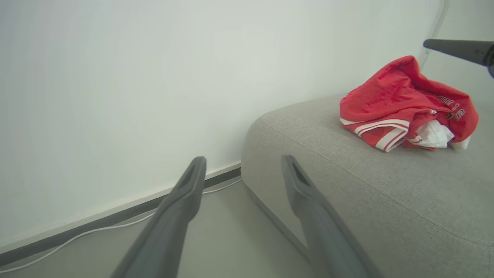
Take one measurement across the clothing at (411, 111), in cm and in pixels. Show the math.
Actual size ≈ 15.4 cm
Endpoints: (384, 151), (434, 81)
Size in the image = sqrt((434 - 384)^2 + (151 - 81)^2) = 86 px
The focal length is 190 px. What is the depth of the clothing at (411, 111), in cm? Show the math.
Depth = focal length * actual size / size in the image = 190 * 15.4 / 86 = 34.0 cm
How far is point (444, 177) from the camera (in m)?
0.30
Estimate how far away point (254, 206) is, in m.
0.71
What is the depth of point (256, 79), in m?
0.66
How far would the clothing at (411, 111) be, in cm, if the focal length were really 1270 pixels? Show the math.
Depth = focal length * actual size / size in the image = 1270 * 15.4 / 86 = 227.4 cm
